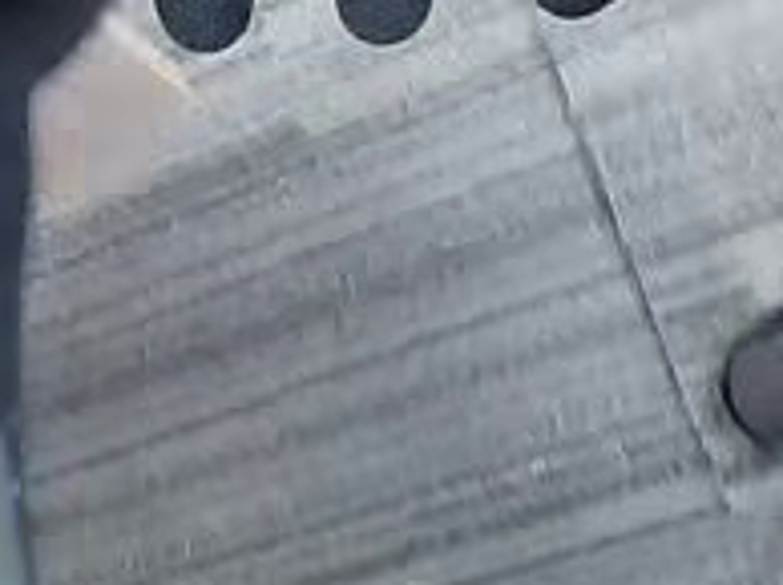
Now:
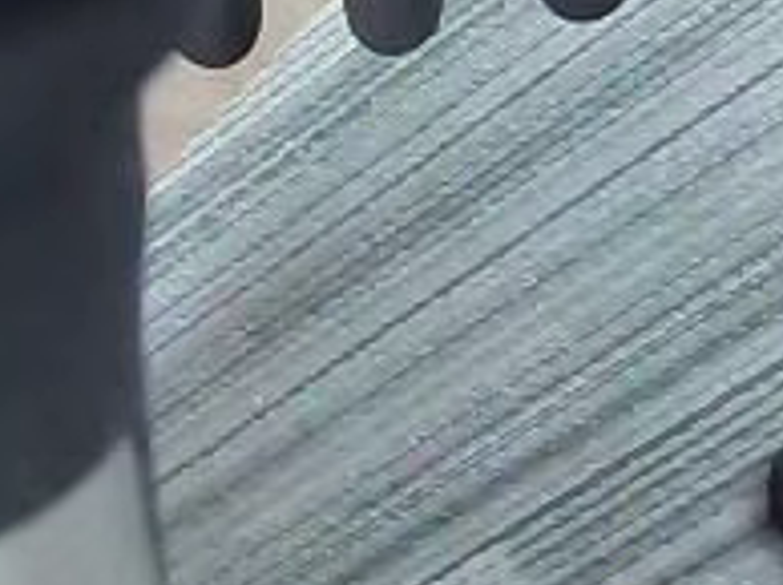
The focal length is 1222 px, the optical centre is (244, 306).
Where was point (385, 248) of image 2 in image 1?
[150, 368]
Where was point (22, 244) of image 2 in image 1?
on the gripper
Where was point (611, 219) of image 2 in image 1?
[356, 403]
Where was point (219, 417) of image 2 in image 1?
out of view
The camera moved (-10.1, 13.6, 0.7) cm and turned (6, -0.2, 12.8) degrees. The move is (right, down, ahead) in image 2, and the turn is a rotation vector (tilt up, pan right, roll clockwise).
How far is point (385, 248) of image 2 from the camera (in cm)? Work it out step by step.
Same point in image 1: (150, 368)
Lens distortion: small
With the camera's turn undone = (150, 368) rotated by (-6, 0.2, -12.8) degrees = (184, 516)
Shift in y = 516 - 248 = 268 px
Pixels from centre = 516 - 306 = 210 px
Depth = (focal length · move down - pixels from centre · move ahead) / shift = (1222 · 13.6 - 210 · 0.7) / 268 = (16619.2 - 147) / 268 = 16472.2 / 268 = 61.5 cm
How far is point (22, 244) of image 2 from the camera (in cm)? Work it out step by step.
Same point in image 1: it moves with the camera, so can't triangulate
Depth by eye ≈ 6.2 cm
